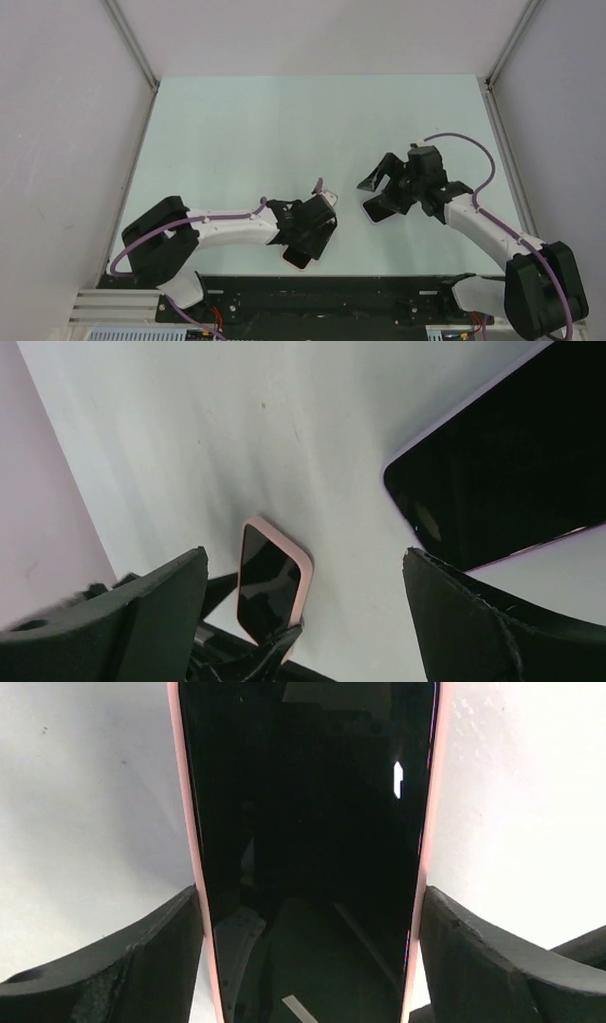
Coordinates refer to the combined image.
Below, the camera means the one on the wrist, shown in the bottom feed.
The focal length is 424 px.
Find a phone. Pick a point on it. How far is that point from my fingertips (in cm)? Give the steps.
Where the fingertips would meet: pixel (312, 897), depth ≈ 14.9 cm
Phone: pixel (308, 832), depth ≈ 13.0 cm
Ahead = object depth − fingertip depth = 13.0 − 14.9 = -1.9 cm
Right of the fingertips ≈ -0.1 cm
Down from the fingertips ≈ -2.2 cm
Straight-line distance = √(ahead² + right² + down²) = √((-1.9)² + (-0.1)² + (-2.2)²) = 2.9 cm
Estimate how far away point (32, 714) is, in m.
0.126
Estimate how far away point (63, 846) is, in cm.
14.5
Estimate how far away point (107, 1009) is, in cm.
7.7
